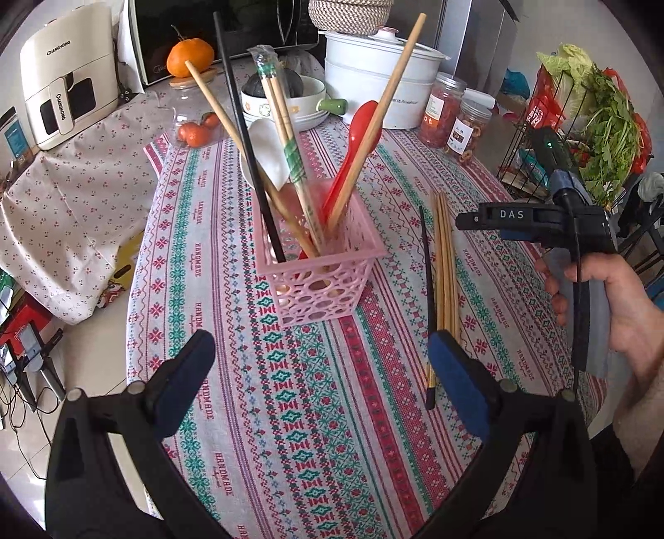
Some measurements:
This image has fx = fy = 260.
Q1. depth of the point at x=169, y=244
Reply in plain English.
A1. The range from the camera to the point at x=169, y=244 is 25.8 cm.

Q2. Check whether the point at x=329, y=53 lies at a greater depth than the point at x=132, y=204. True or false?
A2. False

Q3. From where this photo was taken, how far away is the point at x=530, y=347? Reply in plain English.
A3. The camera sees the point at x=530, y=347 at a depth of 20.5 cm.

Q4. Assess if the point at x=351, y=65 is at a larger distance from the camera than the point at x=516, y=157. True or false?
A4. False

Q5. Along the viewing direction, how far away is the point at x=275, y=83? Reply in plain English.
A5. The z-distance from the camera to the point at x=275, y=83 is 12.6 cm.

